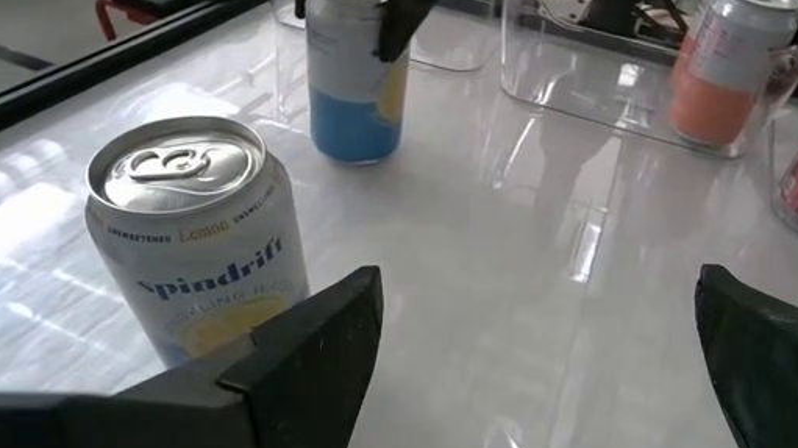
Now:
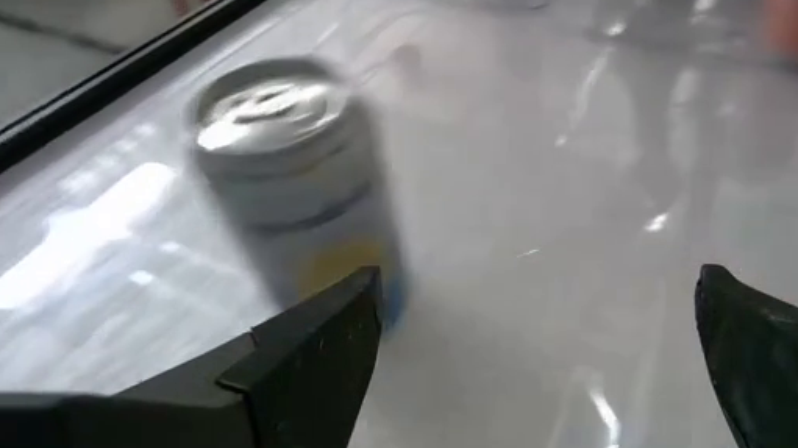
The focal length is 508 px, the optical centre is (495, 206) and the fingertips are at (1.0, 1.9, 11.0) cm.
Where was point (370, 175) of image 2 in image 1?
[279, 234]
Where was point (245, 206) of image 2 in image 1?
[141, 264]
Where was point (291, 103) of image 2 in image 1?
[201, 164]
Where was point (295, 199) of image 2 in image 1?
[195, 261]
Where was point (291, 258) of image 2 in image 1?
[186, 316]
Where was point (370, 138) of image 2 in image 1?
[281, 199]
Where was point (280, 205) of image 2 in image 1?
[178, 266]
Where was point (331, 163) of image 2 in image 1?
[237, 227]
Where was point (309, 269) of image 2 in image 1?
[206, 327]
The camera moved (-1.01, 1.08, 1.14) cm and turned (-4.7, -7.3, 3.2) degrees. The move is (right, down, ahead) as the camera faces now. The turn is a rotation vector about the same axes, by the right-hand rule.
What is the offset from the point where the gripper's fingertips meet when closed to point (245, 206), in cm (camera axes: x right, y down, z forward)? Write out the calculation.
Match in image 1: (141, 264)
Lens distortion: small
Without the rotation = (141, 264) rotated by (4.7, 7.3, -3.2) degrees = (234, 236)
Shift in y = 236 − 206 = 30 px
Pixels from centre = 236 − 206 = 30 px
Depth = (focal length × move down − pixels from centre × move ahead) / shift = (508 × 1.08 − 30 × 1.14) / 30 = (548.64 − 34.2) / 30 = 514.44 / 30 = 17.1 cm
Right of the camera = (x − centre x) × depth / focal length = (245 − 495) × 17.1 / 508 = -8.4 cm
Down from the camera = (y − centre y) × depth / focal length = (206 − 206) × 17.1 / 508 = 0.0 cm
Offset = (right, down, depth) − fingertips = (-8.4, 0.0, 17.1) − (1.0, 1.9, 11.0) = (-9.4, -1.9, 6.1) cm
Between the fingers? no
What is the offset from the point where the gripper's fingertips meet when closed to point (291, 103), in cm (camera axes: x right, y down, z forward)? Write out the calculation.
Match in image 1: (201, 164)
Lens distortion: small
Without the rotation = (201, 164) rotated by (4.7, 7.3, -3.2) degrees = (277, 140)
Shift in y = 140 − 103 = 37 px
Pixels from centre = 140 − 206 = -66 px
Depth = (focal length × move down − pixels from centre × move ahead) / shift = (508 × 1.08 − (-66) × 1.14) / 37 = (548.64 − (-75.24)) / 37 = 623.88 / 37 = 16.9 cm
Right of the camera = (x − centre x) × depth / focal length = (291 − 495) × 16.9 / 508 = -6.8 cm
Down from the camera = (y − centre y) × depth / focal length = (103 − 206) × 16.9 / 508 = -3.4 cm
Offset = (right, down, depth) − fingertips = (-6.8, -3.4, 16.9) − (1.0, 1.9, 11.0) = (-7.8, -5.3, 5.9) cm
Between the fingers? no
